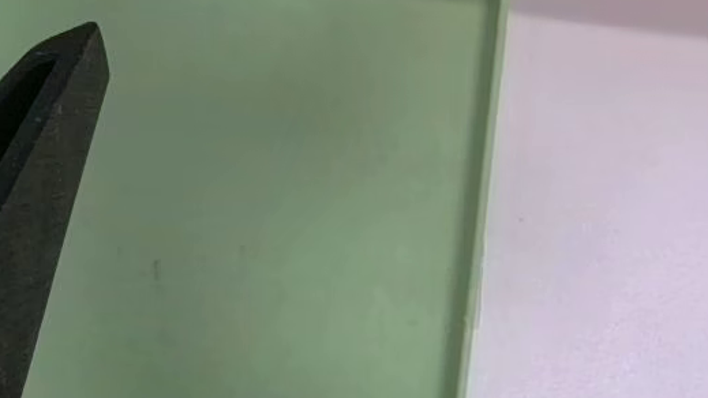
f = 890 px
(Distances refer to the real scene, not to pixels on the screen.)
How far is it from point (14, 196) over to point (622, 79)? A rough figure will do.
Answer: 28 cm
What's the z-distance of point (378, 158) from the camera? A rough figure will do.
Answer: 32 cm
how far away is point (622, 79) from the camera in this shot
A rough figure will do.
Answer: 33 cm
